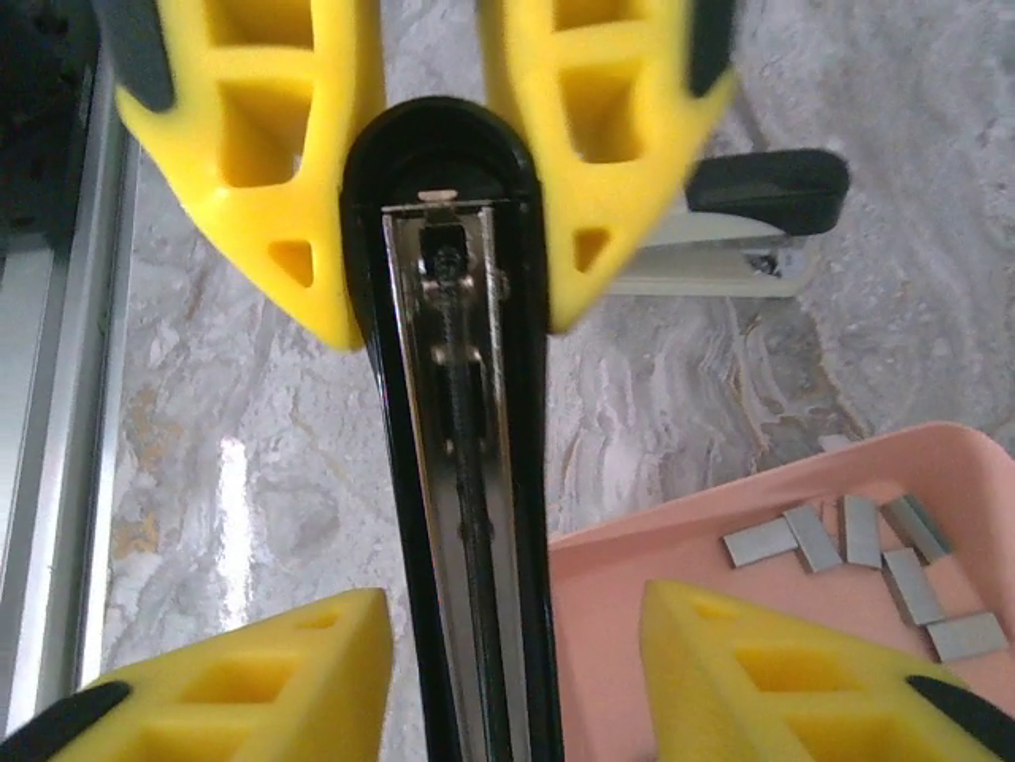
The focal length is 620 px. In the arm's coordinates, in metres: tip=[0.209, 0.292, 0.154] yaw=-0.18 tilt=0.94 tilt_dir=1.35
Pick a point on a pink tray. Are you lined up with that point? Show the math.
Pink tray: pixel (946, 464)
Spot straight below the gripper: (516, 616)
Gap right in the picture ~ 0.161 m
Gap up in the picture ~ 0.063 m
Picture right, in the arm's axes = (cos(yaw), sin(yaw)) = (cos(-0.18), sin(-0.18)) = (0.984, -0.179)
Picture up, in the arm's axes = (-sin(yaw), cos(yaw)) = (0.179, 0.984)
Move = gap right * picture right + gap up * picture up = 0.161 * (0.984, -0.179) + 0.063 * (0.179, 0.984) = (0.170, 0.033) m
New position = tip + move = (0.209, 0.292) + (0.170, 0.033) = (0.379, 0.325) m
Distance to move = sqrt(0.170**2 + 0.033**2) = 0.173 m
Lined up (within 0.02 m)? 0.173 >= 0.02, so no
